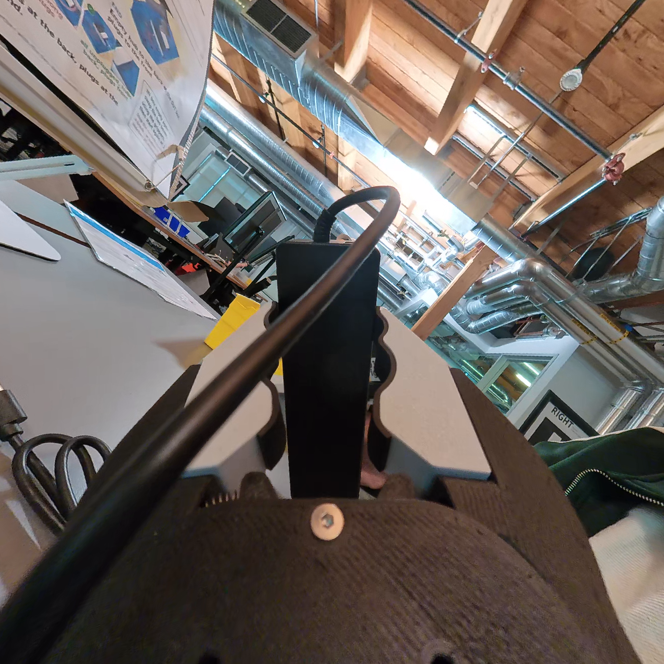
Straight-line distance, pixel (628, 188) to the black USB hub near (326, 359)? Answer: Roughly 347 centimetres
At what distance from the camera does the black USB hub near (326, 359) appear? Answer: Roughly 13 centimetres
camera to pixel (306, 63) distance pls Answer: Roughly 261 centimetres
